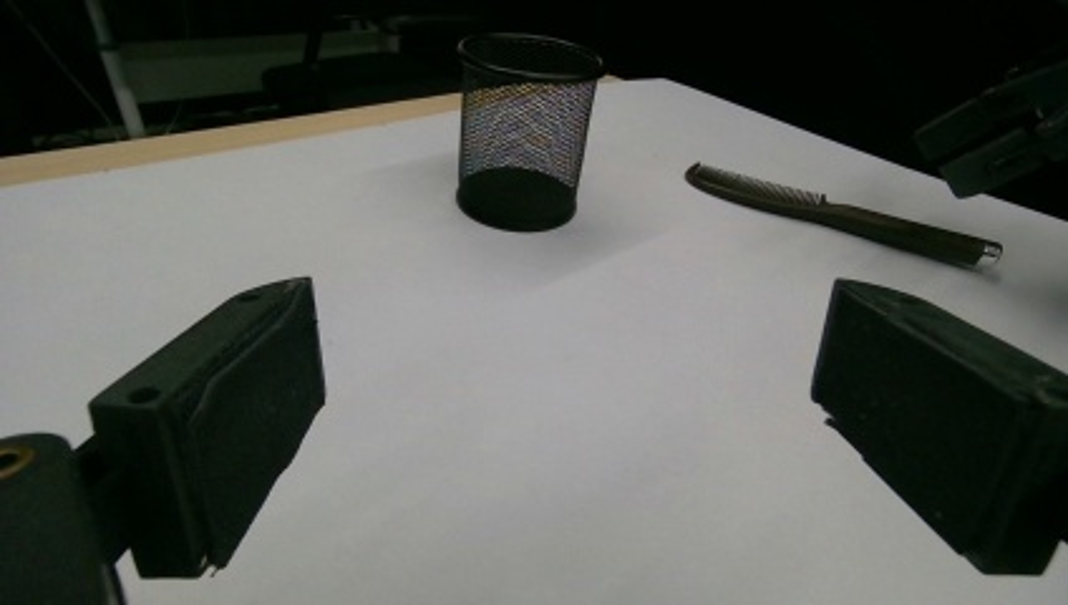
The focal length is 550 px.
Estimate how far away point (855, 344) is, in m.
0.088
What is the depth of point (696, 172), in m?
0.438
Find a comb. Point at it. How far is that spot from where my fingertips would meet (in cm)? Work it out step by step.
Where the fingertips would meet: at (583, 333), depth ≈ 11.2 cm
Comb: at (840, 213), depth ≈ 40.1 cm
Ahead = object depth - fingertip depth = 40.1 - 11.2 = 28.9 cm
Right of the fingertips ≈ 21.7 cm
Down from the fingertips ≈ -7.2 cm
Distance = √(ahead² + right² + down²) = √(28.9² + 21.7² + (-7.2)²) = 36.9 cm
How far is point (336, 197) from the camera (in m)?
0.358
